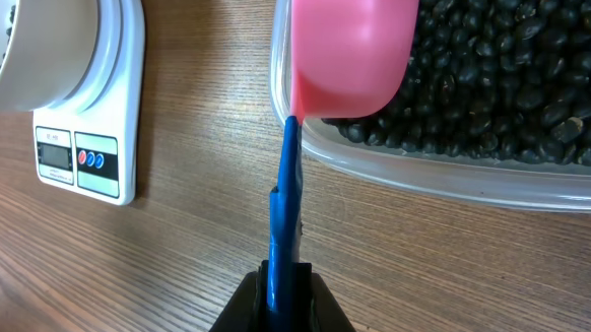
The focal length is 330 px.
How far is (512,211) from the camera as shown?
17.1cm

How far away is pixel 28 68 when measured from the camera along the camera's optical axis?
0.217 meters

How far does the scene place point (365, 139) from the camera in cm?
16.1

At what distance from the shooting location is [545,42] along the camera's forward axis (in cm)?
14.4

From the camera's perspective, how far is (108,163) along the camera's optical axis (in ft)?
0.942

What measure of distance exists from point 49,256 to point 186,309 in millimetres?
221

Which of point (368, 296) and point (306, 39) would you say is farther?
point (368, 296)

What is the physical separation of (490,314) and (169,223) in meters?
0.240

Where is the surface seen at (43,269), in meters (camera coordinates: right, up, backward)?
(-0.302, -0.124, -0.380)

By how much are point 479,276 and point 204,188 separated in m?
0.197

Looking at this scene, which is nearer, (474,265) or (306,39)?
(306,39)

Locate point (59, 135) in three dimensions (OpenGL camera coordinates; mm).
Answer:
(-237, 31, -320)

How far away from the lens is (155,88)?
287 mm

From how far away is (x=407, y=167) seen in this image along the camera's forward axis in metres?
0.128

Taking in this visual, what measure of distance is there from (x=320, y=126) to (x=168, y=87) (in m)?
0.176

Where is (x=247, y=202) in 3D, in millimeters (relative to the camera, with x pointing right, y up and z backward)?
(-36, -27, -245)

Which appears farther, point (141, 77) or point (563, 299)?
point (141, 77)

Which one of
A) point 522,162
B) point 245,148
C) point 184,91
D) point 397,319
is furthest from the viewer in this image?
point 184,91

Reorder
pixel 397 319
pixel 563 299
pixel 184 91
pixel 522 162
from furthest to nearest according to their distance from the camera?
1. pixel 184 91
2. pixel 397 319
3. pixel 563 299
4. pixel 522 162

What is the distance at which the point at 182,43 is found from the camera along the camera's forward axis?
0.272 metres

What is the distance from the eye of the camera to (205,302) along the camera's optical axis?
265mm

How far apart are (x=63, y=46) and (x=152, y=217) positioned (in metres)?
0.151

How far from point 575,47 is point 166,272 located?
30.7 cm
